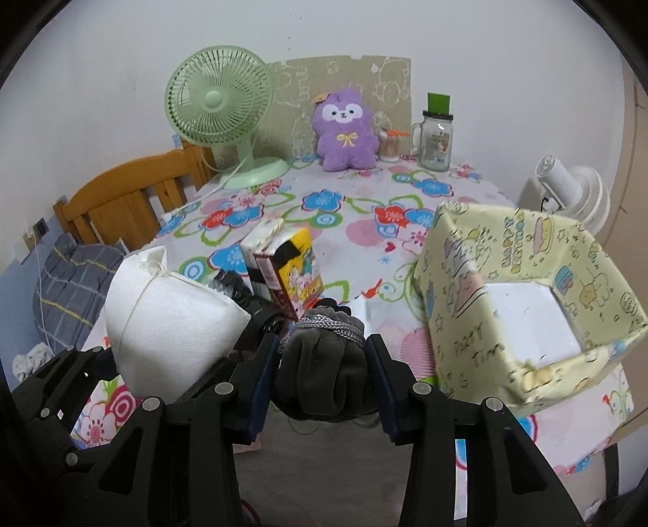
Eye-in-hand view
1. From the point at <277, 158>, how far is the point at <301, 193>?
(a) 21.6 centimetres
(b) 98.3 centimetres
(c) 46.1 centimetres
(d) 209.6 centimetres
a
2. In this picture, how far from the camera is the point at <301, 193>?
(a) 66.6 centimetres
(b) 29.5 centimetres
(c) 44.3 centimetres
c
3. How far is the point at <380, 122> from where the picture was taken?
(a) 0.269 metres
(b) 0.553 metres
b
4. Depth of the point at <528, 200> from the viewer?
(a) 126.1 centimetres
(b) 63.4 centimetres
b
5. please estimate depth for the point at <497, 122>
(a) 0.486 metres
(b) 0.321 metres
a
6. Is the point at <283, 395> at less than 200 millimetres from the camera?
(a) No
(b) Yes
b
